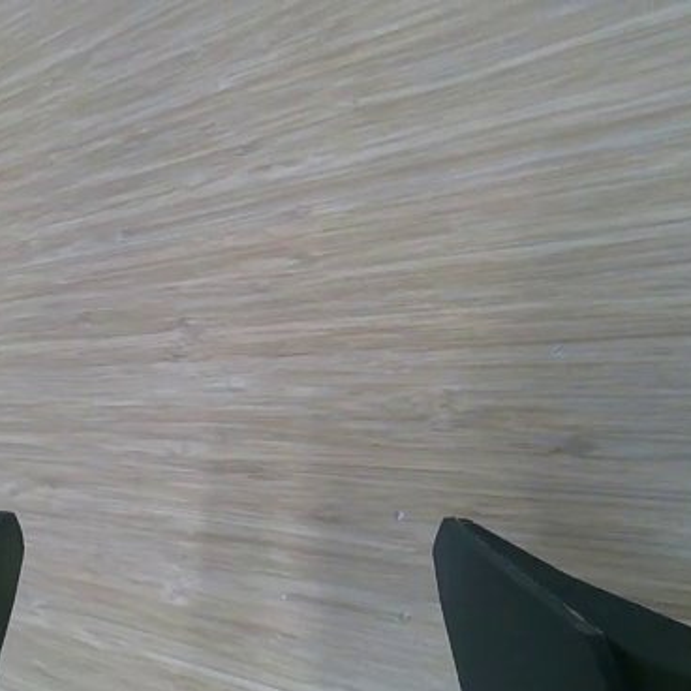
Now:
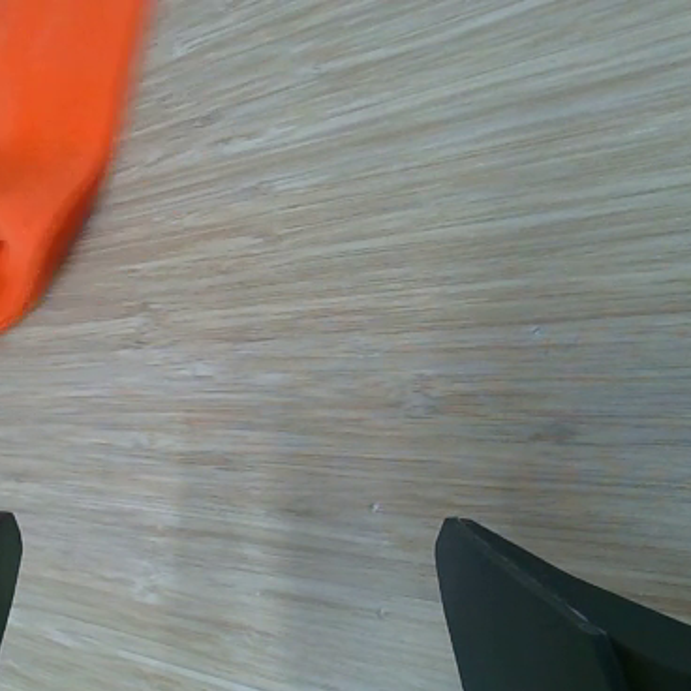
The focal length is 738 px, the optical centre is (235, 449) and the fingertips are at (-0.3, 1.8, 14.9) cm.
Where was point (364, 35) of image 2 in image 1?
[401, 73]
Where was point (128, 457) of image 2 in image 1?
[161, 464]
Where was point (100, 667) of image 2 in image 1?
[126, 667]
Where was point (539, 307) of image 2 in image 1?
[562, 327]
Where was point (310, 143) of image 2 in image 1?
[346, 172]
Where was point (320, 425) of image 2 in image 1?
[348, 436]
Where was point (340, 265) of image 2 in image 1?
[373, 286]
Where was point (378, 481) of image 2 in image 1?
[403, 490]
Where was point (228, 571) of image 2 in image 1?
[255, 575]
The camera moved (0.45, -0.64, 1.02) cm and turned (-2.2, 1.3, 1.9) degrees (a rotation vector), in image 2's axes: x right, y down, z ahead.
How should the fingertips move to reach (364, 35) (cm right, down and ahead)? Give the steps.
Same point in image 1: (401, 73)
Lens distortion: small, but there's too little parallax to triangulate reliably
Depth ≈ 20.7 cm
Right of the camera = (x - centre x) · depth / focal length = (364 - 235) · 20.7 / 738 = 3.6 cm
Down from the camera = (y - centre y) · depth / focal length = (35 - 449) · 20.7 / 738 = -11.6 cm
Offset = (right, down, depth) - fingertips = (3.6, -11.6, 20.7) - (-0.3, 1.8, 14.9) = (3.9, -13.4, 5.8) cm
Between the fingers? no
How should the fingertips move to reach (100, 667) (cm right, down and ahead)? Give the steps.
Same point in image 1: (126, 667)
Lens distortion: small
With the camera's turn undone = (126, 667) rotated by (2.2, -1.3, -1.9) degrees = (117, 641)
Disparity in y = 641 - 667 = -26 px
Pixels from centre = 641 - 449 = 192 px
Depth = (focal length · move down - pixels from centre · move ahead) / disparity = (738 · (-0.64) - 192 · 1.02) / (-26) = (-472.32 - 195.84) / (-26) = -668.16 / (-26) = 25.7 cm
Right of the camera = (x - centre x) · depth / focal length = (100 - 235) · 25.7 / 738 = -4.7 cm
Down from the camera = (y - centre y) · depth / focal length = (667 - 449) · 25.7 / 738 = 7.6 cm
Offset = (right, down, depth) - fingertips = (-4.7, 7.6, 25.7) - (-0.3, 1.8, 14.9) = (-4.4, 5.8, 10.8) cm
Between the fingers? no
